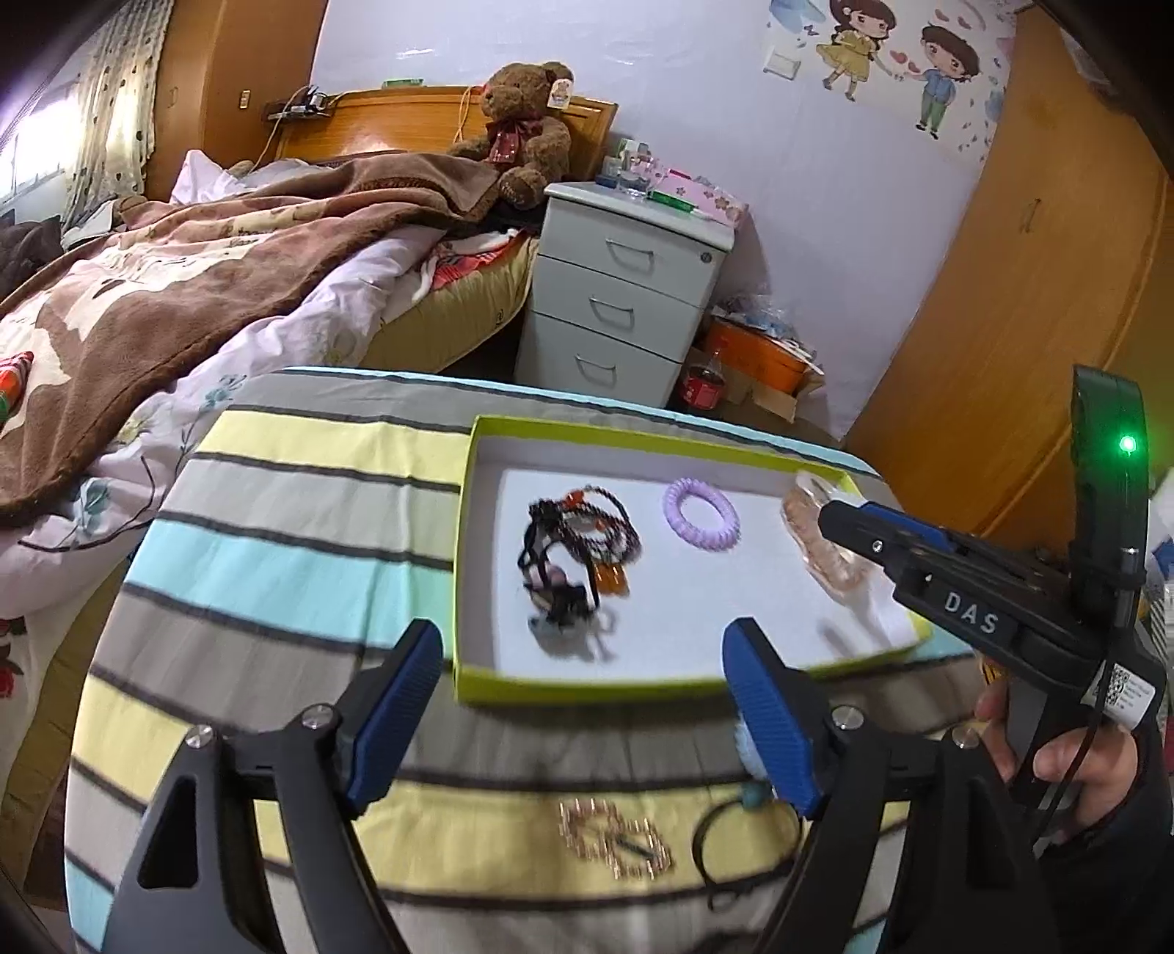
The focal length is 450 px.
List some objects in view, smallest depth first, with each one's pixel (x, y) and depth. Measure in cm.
- purple spiral hair tie: [724, 539]; 26.3 cm
- gray drawer cabinet: [622, 285]; 88.5 cm
- pink tissue box: [709, 199]; 93.7 cm
- orange box: [756, 355]; 110.5 cm

